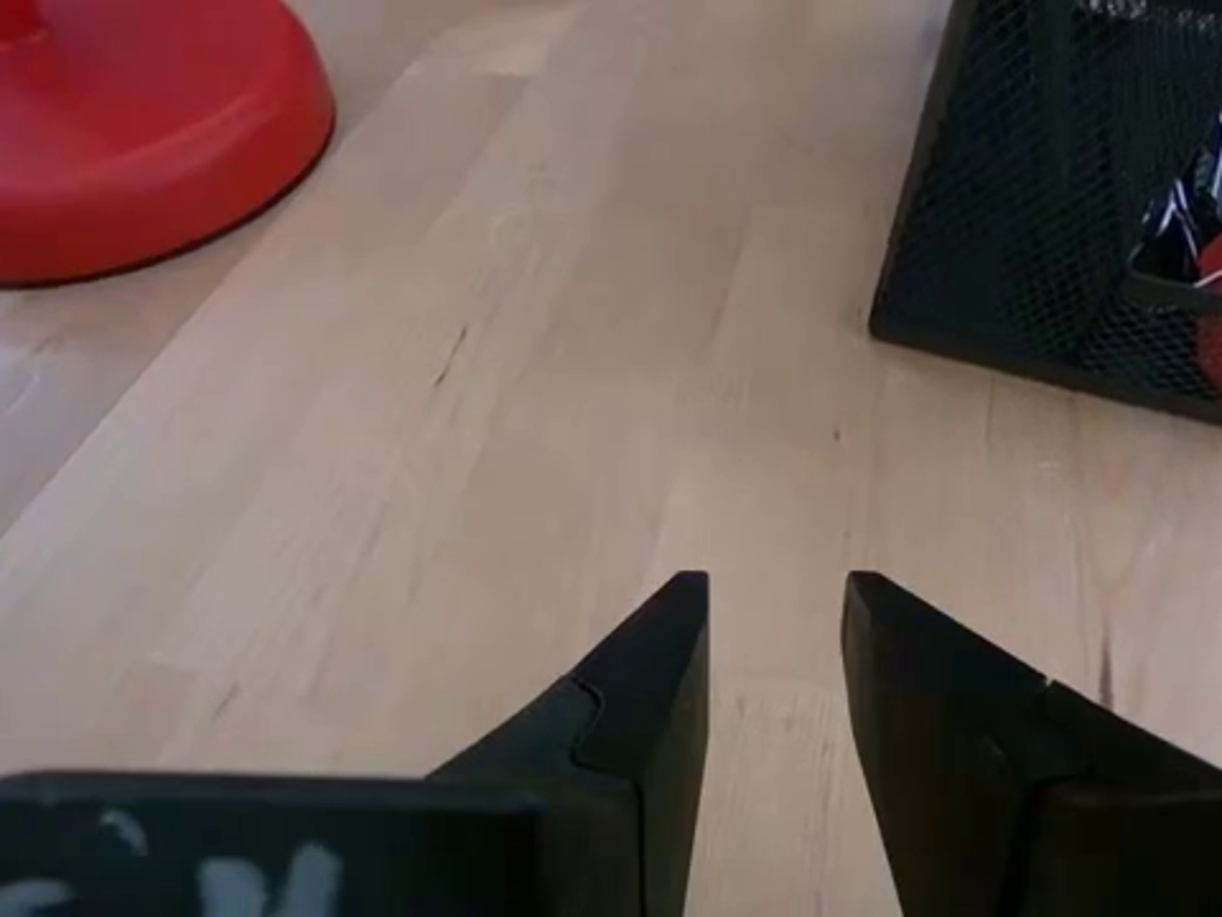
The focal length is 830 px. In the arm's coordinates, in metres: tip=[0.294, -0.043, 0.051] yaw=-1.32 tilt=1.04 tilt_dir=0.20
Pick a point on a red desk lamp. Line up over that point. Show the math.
Red desk lamp: pixel (85, 128)
Going straight down, the gripper lands at: (706, 771)
Error right in the image ≈ -0.174 m
Error up in the image ≈ 0.165 m
Image right, in the arm's axes = (cos(yaw), sin(yaw)) = (cos(-1.32), sin(-1.32)) = (0.248, -0.969)
Image up, in the arm's axes = (-sin(yaw), cos(yaw)) = (0.969, 0.248)
Move = error right · image right + error up · image up = -0.174 · (0.248, -0.969) + 0.165 · (0.969, 0.248) = (0.117, 0.210) m
Goal = tip + move = (0.294, -0.043) + (0.117, 0.210) = (0.411, 0.167) m
Length of the move = √(0.117² + 0.210²) = 0.240 m
Already lined up (within 0.02 m)? 0.240 ≥ 0.02, so no
